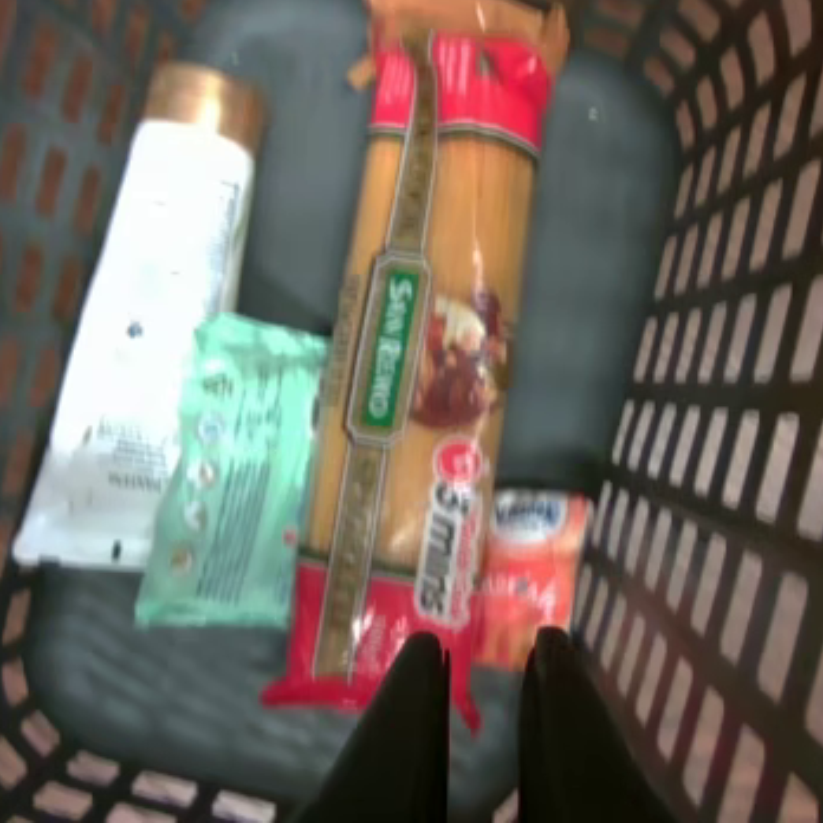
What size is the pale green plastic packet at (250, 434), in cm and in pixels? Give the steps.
True size ≈ 12.6 cm
Edge pixels: (209, 624), (273, 328)
Size in pixels = sqrt((273 - 209)^2 + (624 - 328)^2) = 303 px
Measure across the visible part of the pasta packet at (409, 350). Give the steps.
True size ≈ 7.2 cm
Edge pixels: (334, 340), (507, 363)
Size in pixels = sqrt((507 - 334)^2 + (363 - 340)^2) = 175 px
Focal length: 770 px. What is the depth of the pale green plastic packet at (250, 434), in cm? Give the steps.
Distance from the camera = focal length * true size / size in pixels = 770 * 12.6 / 303 = 32.0 cm
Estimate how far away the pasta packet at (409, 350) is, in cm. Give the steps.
Distance from the camera = focal length * true size / size in pixels = 770 * 7.2 / 175 = 31.7 cm
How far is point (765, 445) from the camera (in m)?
0.201
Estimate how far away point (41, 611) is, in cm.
33.9
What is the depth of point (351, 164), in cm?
34.9
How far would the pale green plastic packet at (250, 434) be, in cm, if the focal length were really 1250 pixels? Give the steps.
Distance from the camera = focal length * true size / size in pixels = 1250 * 12.6 / 303 = 52.0 cm
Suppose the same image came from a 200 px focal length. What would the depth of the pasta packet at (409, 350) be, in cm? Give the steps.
Distance from the camera = focal length * true size / size in pixels = 200 * 7.2 / 175 = 8.2 cm
